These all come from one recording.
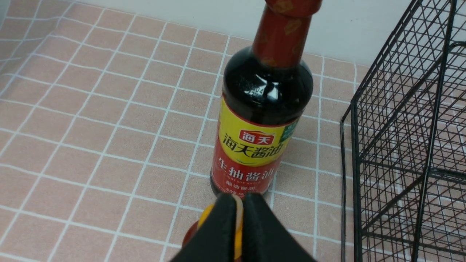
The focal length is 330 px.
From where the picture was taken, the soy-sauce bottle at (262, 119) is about 216 mm away.
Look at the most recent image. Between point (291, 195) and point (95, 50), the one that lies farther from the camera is point (95, 50).
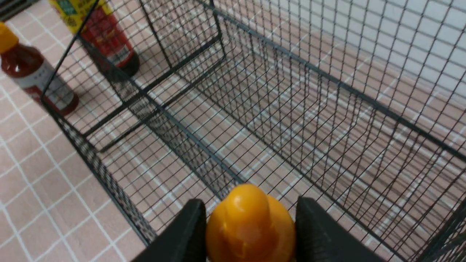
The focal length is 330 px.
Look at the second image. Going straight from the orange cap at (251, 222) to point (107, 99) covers 463 mm.
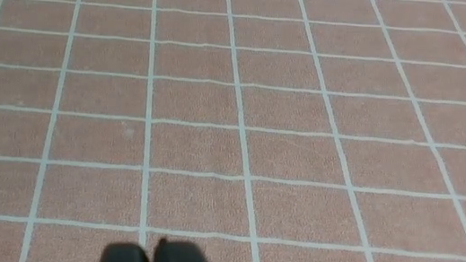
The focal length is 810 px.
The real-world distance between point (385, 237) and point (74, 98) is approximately 169 mm.
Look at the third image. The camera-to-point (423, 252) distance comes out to 369 mm.
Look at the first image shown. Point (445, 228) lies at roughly 359 mm from the camera.
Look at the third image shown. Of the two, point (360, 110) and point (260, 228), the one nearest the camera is point (260, 228).
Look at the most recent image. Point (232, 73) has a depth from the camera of 461 mm.
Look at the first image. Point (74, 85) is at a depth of 404 mm.
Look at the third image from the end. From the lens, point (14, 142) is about 348 mm away.
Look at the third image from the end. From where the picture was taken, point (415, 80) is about 492 mm away.
